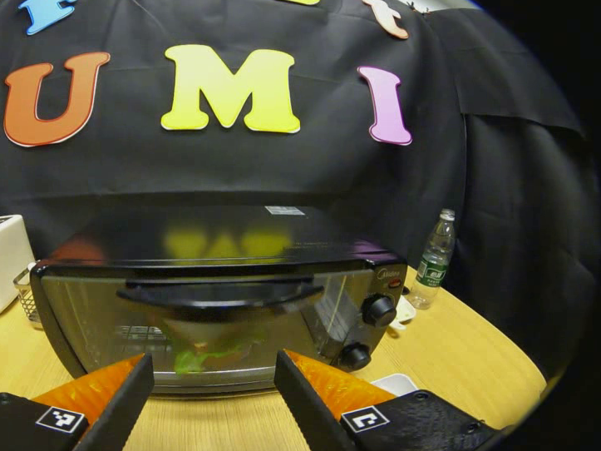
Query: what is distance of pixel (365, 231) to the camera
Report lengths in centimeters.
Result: 80.5 cm
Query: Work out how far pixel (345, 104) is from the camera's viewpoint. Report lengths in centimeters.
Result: 69.5 cm
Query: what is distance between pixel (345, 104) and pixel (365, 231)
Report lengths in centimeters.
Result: 42.6 cm
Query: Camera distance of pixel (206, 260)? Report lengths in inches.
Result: 7.4 in
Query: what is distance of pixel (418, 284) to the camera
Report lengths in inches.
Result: 20.0 in
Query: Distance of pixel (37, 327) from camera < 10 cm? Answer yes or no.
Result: no
